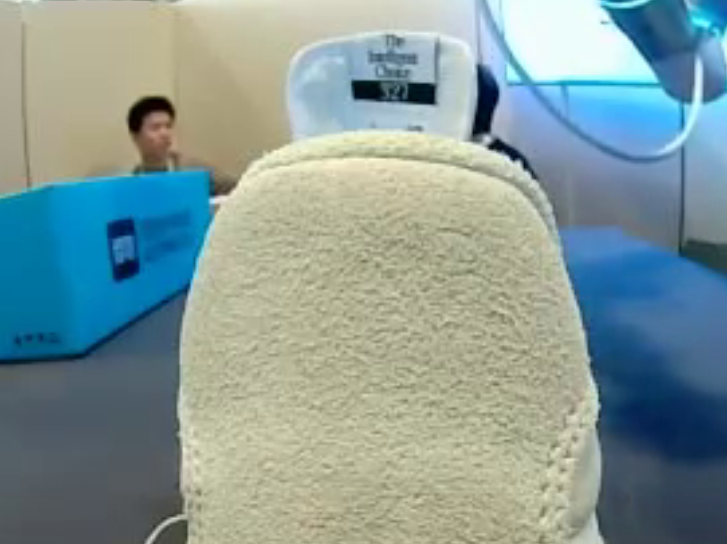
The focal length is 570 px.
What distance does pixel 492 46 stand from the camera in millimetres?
2159

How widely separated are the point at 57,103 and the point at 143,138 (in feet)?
1.665

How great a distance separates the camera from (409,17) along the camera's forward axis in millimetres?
2252

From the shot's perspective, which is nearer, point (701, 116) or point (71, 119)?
point (701, 116)

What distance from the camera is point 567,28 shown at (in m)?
1.737

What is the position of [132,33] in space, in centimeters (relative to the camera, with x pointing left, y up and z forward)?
(110.5, 119.1, 242.0)

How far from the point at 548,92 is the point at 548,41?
0.192 meters

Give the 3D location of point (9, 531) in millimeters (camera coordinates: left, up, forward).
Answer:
(149, -98, 183)

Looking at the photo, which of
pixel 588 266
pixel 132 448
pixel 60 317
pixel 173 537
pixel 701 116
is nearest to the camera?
pixel 173 537

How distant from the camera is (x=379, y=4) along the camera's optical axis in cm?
227.9

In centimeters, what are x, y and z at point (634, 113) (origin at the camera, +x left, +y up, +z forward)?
(-96.5, 61.7, 186.1)

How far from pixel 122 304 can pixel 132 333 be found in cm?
4.0

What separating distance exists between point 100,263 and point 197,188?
26.7 cm

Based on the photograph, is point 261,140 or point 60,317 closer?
point 60,317

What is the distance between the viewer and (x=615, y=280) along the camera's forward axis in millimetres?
561

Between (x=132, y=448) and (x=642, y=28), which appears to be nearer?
(x=132, y=448)

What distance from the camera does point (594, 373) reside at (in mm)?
311

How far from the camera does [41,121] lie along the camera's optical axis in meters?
2.130

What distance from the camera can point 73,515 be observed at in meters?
0.197

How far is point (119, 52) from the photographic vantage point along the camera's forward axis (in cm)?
238.6

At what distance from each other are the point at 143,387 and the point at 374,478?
32.4cm

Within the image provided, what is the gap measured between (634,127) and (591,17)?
0.444 meters

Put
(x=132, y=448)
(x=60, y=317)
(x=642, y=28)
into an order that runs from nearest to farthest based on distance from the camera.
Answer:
(x=132, y=448) → (x=60, y=317) → (x=642, y=28)
